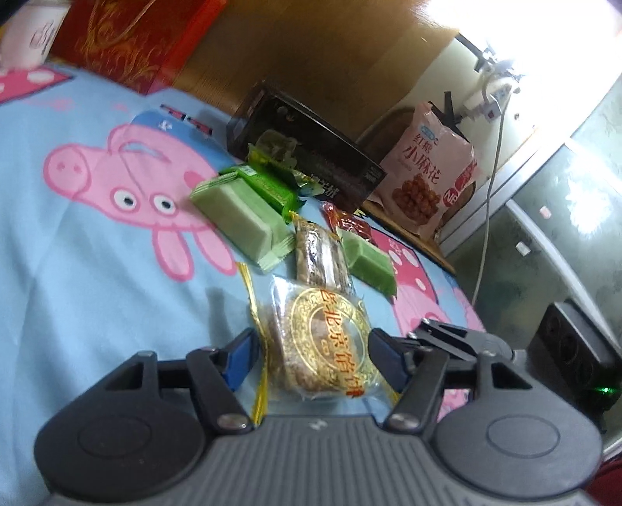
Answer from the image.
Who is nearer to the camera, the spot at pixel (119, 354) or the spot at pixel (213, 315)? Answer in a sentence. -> When the spot at pixel (119, 354) and the spot at pixel (213, 315) are compared by distance to the camera, the closer is the spot at pixel (119, 354).
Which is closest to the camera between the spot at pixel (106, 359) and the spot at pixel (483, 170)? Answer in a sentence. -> For the spot at pixel (106, 359) versus the spot at pixel (483, 170), closer to the camera is the spot at pixel (106, 359).
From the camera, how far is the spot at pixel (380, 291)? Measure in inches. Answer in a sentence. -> The distance from the camera to the spot at pixel (380, 291) is 12.2 in.
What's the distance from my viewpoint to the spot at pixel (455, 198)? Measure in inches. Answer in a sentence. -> The range from the camera to the spot at pixel (455, 198) is 22.3 in.
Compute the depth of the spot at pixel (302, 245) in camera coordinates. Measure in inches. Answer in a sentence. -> The camera is separated from the spot at pixel (302, 245) by 9.3 in.
